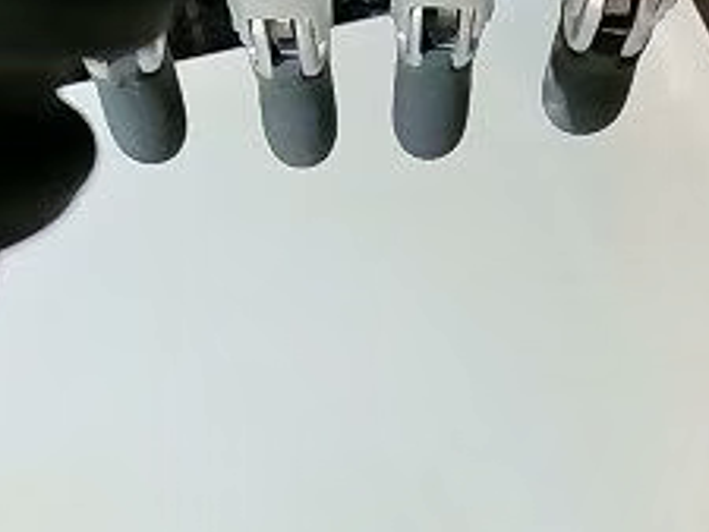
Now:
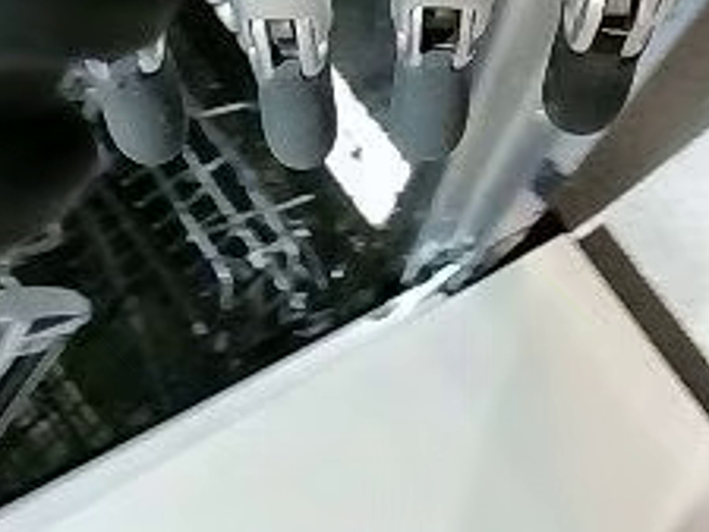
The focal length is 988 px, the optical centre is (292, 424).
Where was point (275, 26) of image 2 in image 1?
on the gripper
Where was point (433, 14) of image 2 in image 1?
on the gripper
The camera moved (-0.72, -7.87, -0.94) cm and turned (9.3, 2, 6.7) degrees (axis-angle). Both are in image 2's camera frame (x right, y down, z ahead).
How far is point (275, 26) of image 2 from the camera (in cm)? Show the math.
In image 1: it moves with the camera, so can't triangulate
Depth by eye ≈ 16.1 cm
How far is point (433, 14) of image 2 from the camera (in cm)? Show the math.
In image 1: it moves with the camera, so can't triangulate
Depth by eye ≈ 16.6 cm
